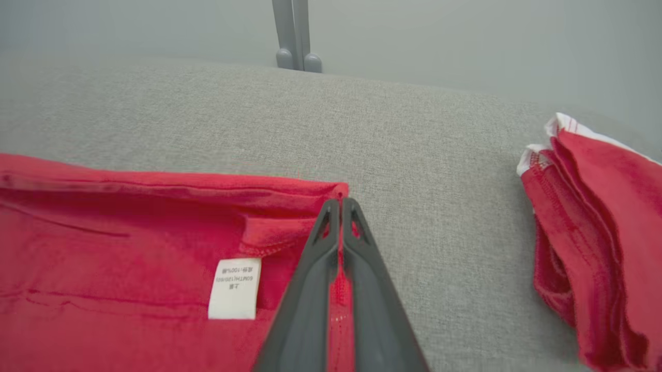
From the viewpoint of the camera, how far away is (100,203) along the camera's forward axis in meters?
0.157

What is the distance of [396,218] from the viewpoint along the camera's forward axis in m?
0.187

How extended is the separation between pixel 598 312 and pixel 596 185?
72mm

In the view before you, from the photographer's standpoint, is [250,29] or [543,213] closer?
[543,213]

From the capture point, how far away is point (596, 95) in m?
0.521

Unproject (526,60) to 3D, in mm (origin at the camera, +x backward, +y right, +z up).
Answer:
(-496, 392, 250)

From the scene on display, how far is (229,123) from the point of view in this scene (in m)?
0.242

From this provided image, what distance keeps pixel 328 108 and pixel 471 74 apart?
1.458 ft

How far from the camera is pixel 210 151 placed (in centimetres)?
22.0

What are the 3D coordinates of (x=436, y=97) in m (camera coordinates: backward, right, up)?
(-0.288, 0.120, 0.098)

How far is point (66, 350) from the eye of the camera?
130mm

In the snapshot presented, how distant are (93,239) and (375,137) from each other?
0.228 metres

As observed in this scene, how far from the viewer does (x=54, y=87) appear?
0.281 metres

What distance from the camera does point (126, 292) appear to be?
0.486 feet

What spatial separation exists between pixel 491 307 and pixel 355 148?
15.2cm

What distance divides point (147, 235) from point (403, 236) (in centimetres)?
17.1

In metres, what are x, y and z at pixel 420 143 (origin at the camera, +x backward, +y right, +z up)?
(-0.236, 0.083, 0.038)

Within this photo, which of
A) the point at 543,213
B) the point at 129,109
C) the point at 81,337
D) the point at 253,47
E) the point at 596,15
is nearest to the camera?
the point at 81,337

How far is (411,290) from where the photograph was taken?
159mm

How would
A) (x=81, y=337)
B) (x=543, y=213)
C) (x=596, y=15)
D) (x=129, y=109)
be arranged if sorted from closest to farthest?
(x=81, y=337), (x=543, y=213), (x=129, y=109), (x=596, y=15)

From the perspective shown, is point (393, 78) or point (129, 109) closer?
point (129, 109)

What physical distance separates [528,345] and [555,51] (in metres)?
0.577

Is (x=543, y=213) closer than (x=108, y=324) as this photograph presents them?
No
